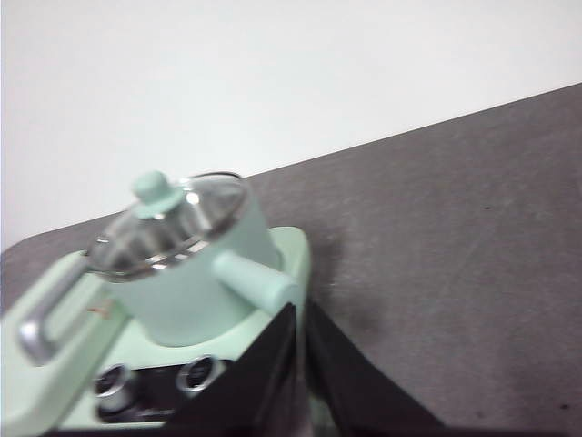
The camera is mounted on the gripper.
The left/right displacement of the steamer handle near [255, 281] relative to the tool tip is 3.1 centimetres left.
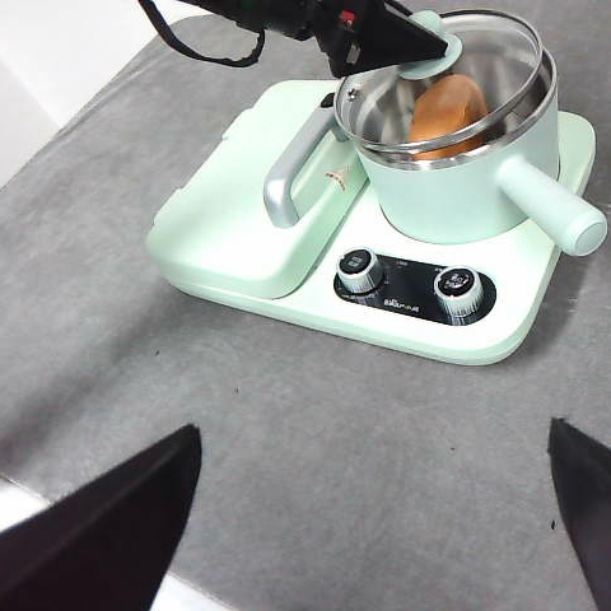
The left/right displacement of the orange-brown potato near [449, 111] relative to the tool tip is 5.5 centimetres right.
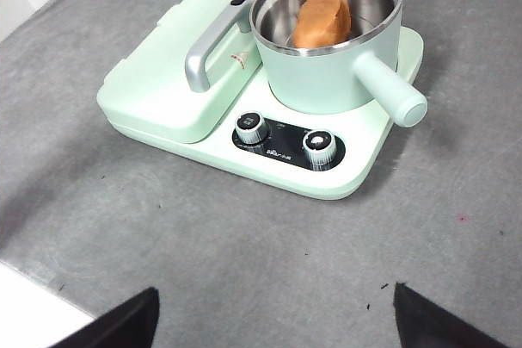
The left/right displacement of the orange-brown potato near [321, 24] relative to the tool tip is 4.5 centimetres right.
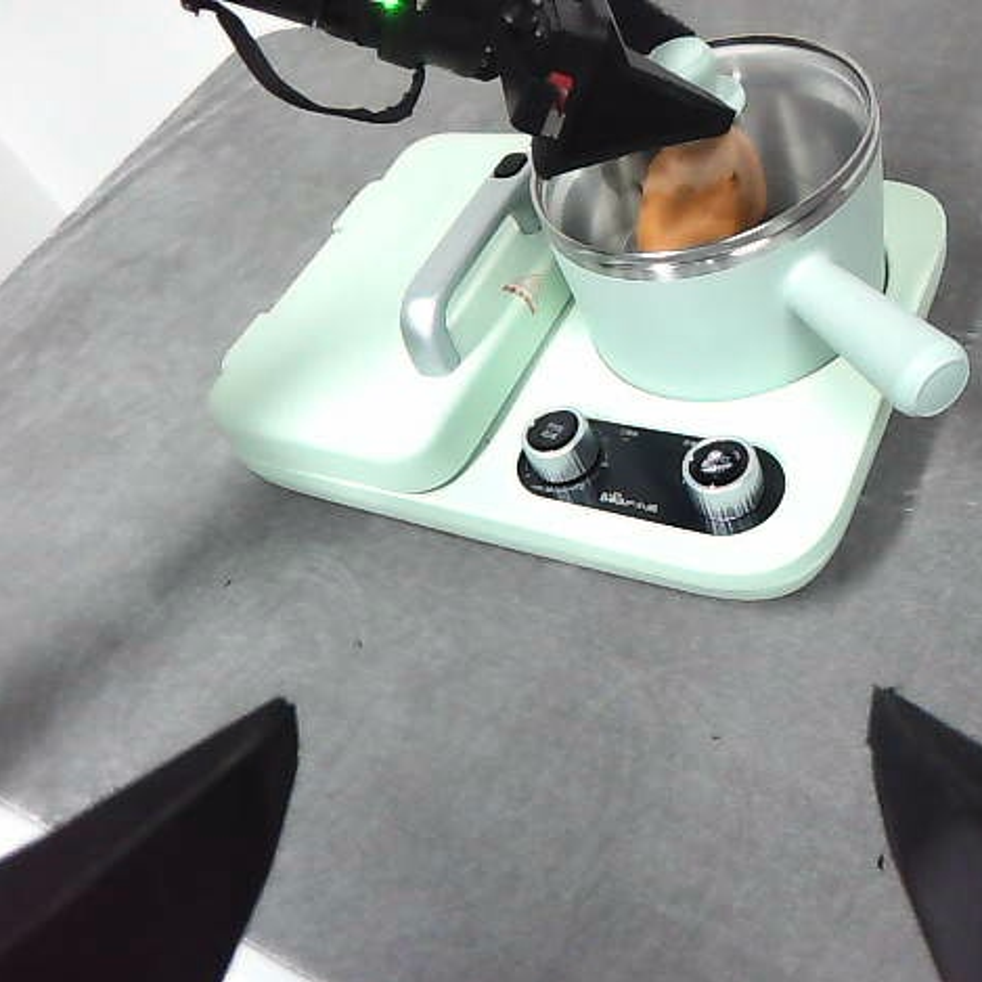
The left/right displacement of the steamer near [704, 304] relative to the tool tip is 5.2 centimetres right.
